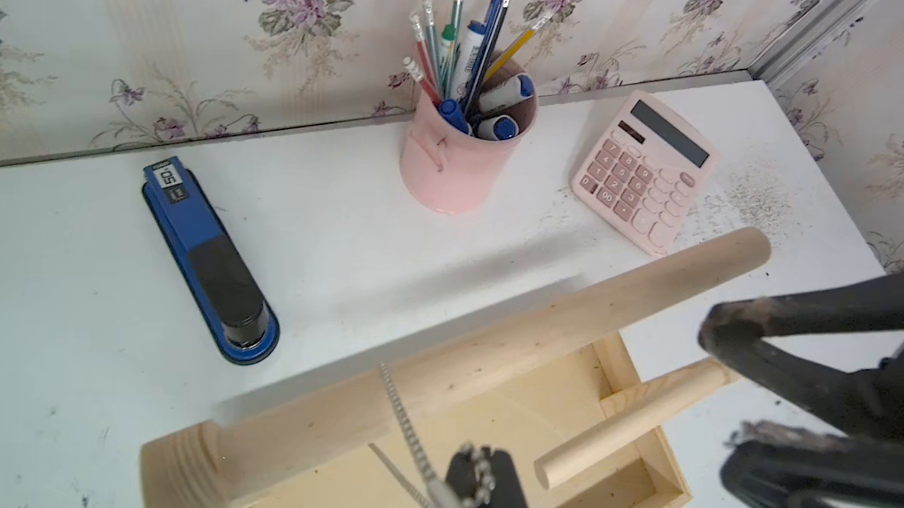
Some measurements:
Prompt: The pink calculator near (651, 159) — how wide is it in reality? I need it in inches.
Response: 4.7

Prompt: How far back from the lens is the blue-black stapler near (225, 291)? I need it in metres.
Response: 0.318

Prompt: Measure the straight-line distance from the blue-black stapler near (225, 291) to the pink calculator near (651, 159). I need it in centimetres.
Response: 42.3

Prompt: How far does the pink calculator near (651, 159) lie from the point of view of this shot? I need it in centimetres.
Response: 53.8

